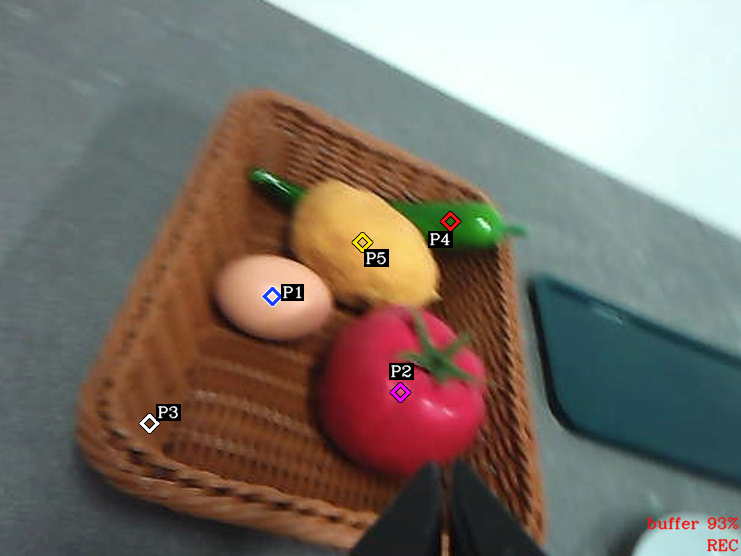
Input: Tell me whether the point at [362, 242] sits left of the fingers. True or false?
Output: true
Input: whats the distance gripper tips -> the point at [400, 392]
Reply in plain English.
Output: About 17.7 centimetres.
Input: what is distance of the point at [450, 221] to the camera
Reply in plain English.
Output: Looks like 43.5 centimetres.
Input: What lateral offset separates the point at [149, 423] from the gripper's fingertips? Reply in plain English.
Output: Roughly 12.1 centimetres left.
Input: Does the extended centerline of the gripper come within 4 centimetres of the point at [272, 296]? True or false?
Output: false
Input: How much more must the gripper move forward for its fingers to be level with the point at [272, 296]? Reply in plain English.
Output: It's 21.4 centimetres.
